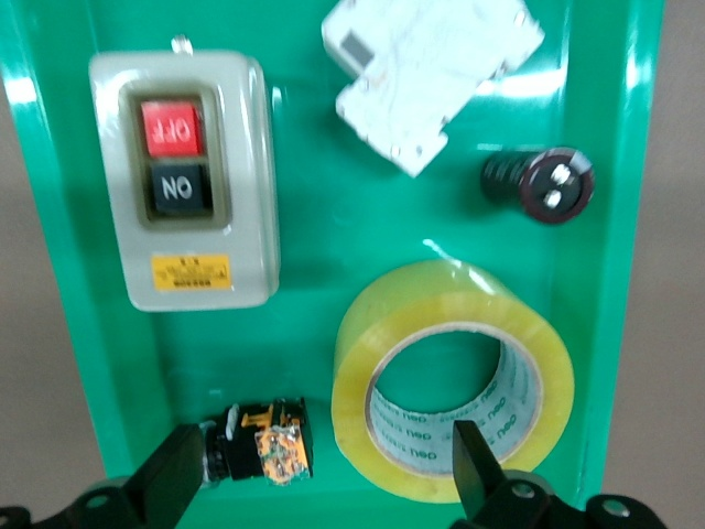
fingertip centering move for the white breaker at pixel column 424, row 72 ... Right by 1 inch, then up by 5 inches
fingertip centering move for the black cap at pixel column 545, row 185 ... Right by 3 inches, then up by 4 inches
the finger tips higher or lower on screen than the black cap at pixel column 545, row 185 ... Lower
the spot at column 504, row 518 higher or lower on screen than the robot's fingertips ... Lower
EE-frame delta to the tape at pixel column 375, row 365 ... Right by 1 inch, then up by 1 inch, then forward by 1 inch
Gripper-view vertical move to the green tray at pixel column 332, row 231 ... Up
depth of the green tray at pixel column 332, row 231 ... 8 inches
